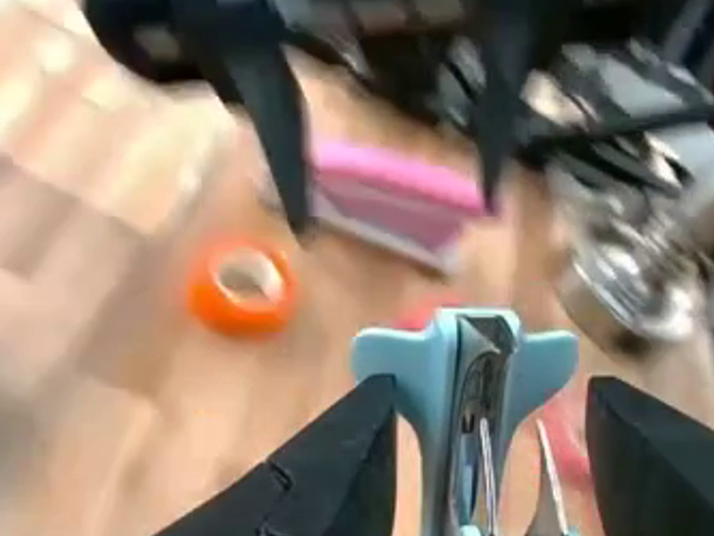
[INFO] true distance the light-blue staple remover located at (479, 487) to point (172, 382) (centimetres): 34.1
[INFO] farther from viewpoint point (82, 78) vs the light-blue staple remover located at (479, 487): point (82, 78)
[INFO] closer to camera (point (114, 485) vs point (691, 436)): point (691, 436)
[INFO] point (194, 294) vs point (402, 20) farther: point (194, 294)
[INFO] lens-to-point (172, 382) distance (centimetres): 40.9
[INFO] depth at point (292, 361) (centimetres): 44.9
[INFO] 3D distance between point (82, 78) and point (691, 436) (centimetres): 53.3
